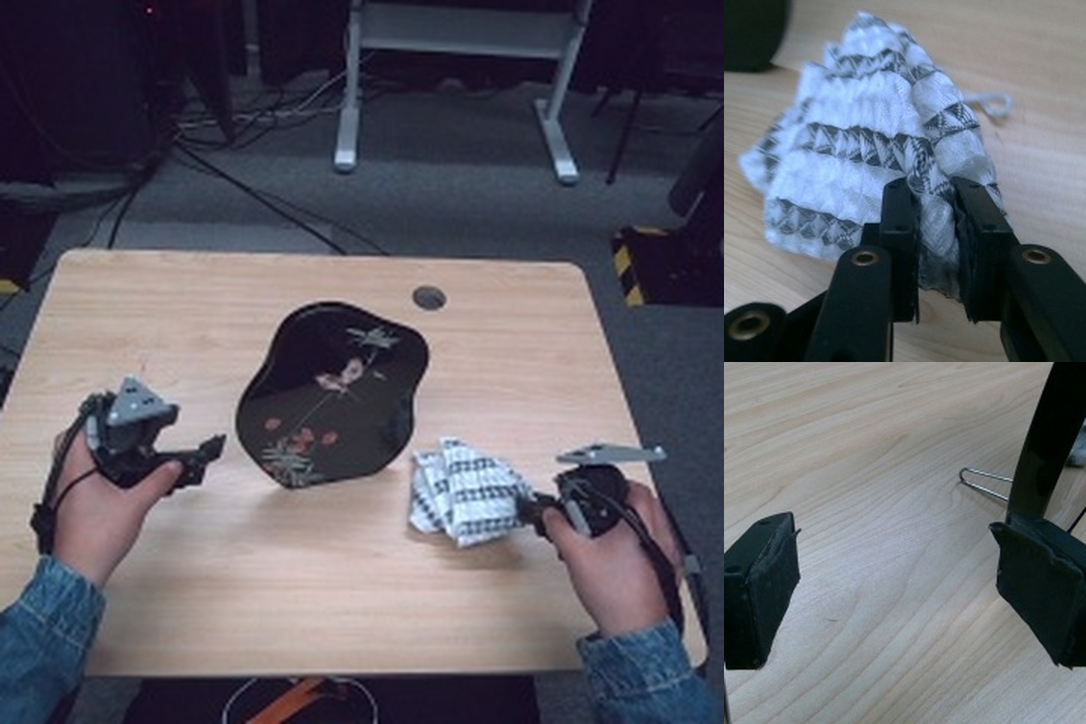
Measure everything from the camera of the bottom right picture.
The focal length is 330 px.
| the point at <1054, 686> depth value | 6.8 inches |
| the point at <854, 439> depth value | 10.4 inches |
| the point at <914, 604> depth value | 7.5 inches |
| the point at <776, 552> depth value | 3.4 inches |
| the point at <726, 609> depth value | 2.8 inches |
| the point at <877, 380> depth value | 12.5 inches |
